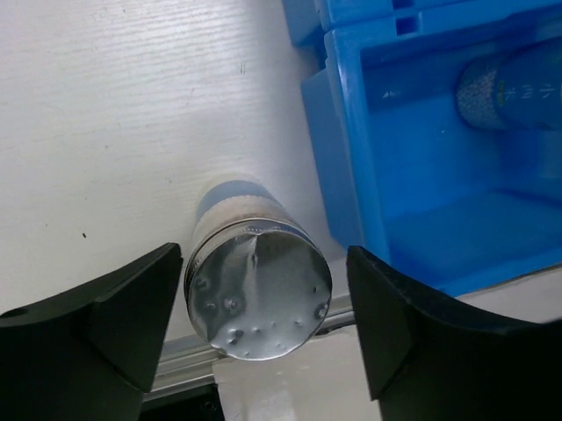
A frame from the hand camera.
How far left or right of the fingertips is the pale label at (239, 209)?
Left 0.011 meters.
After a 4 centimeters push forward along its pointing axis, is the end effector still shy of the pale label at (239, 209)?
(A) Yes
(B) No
B
